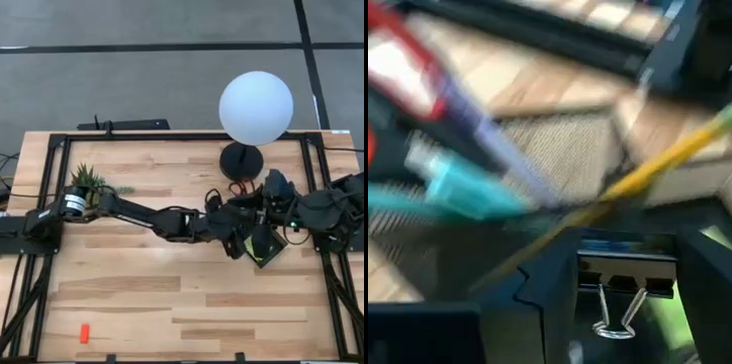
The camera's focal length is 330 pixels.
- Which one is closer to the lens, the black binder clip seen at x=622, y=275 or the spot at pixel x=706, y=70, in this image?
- The black binder clip seen at x=622, y=275.
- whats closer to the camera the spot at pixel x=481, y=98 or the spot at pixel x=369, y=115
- The spot at pixel x=369, y=115.
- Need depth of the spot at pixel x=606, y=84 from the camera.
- 35 centimetres.
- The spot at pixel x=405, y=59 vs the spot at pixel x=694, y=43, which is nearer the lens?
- The spot at pixel x=694, y=43.
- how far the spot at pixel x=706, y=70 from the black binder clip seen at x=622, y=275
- 28 centimetres.
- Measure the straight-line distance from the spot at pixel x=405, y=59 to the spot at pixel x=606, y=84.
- 22 centimetres.
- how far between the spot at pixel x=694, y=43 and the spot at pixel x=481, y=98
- 21 centimetres.
